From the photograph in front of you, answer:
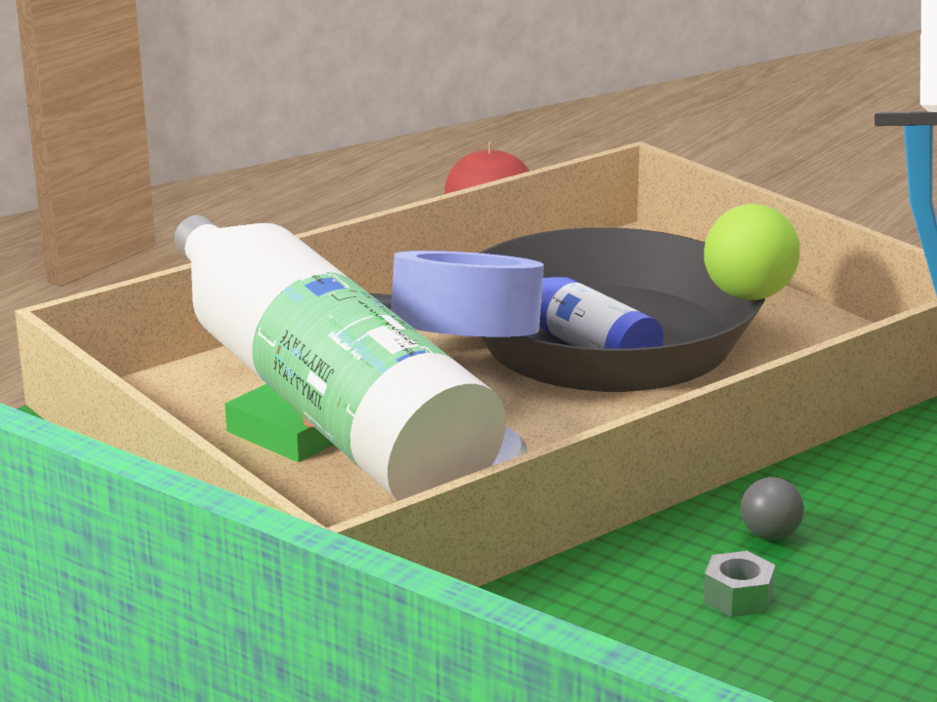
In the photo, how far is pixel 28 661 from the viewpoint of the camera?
1071 mm

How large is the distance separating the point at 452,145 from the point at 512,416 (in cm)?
347.8

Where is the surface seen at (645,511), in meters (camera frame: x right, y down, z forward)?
(0.115, 0.104, 1.235)

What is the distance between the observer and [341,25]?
465.7 cm

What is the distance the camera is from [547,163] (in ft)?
15.314

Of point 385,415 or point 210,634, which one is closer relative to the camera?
point 210,634

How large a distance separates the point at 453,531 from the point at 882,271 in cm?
51.2

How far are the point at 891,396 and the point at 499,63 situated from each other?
12.083ft

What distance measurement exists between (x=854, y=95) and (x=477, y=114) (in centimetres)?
104.1

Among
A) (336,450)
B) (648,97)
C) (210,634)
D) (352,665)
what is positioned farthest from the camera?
(648,97)

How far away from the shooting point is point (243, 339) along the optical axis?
1228 millimetres

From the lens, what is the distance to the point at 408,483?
3.725 feet

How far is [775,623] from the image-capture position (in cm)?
112.3

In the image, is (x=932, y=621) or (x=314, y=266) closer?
(x=932, y=621)

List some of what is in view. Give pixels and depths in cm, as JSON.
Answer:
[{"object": "nut", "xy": [739, 583], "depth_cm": 112.5}, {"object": "ball", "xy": [772, 508], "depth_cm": 118.6}]

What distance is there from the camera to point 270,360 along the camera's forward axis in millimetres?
1204

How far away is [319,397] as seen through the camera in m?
1.165

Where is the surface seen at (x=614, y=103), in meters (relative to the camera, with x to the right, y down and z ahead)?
(0.392, -0.664, 5.093)
